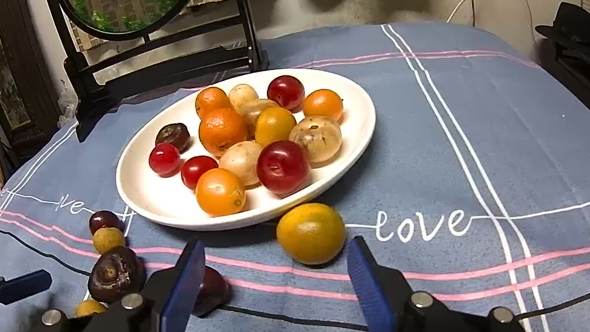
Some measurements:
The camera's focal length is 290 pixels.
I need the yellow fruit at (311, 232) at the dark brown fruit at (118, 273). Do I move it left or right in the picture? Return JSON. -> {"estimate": "left"}
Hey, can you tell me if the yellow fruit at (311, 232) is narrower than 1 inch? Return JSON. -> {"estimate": false}
